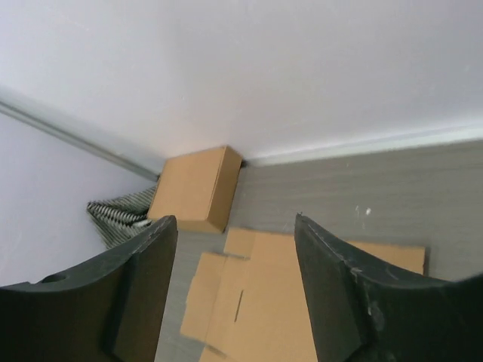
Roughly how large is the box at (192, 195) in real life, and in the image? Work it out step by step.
Real size ~ 20.2 cm
Opposite edges: (184, 229), (204, 151)
Apparent size = sqrt((204 - 184)**2 + (229 - 151)**2) = 81 px
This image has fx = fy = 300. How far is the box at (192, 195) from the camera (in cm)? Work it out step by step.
Distance from the camera = focal length * real size / apparent size = 300 * 20.2 / 81 = 74.8 cm
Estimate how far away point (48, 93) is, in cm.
66.1
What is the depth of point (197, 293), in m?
0.66
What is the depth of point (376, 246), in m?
0.44
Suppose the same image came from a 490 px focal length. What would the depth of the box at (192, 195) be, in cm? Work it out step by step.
Distance from the camera = focal length * real size / apparent size = 490 * 20.2 / 81 = 122.2 cm
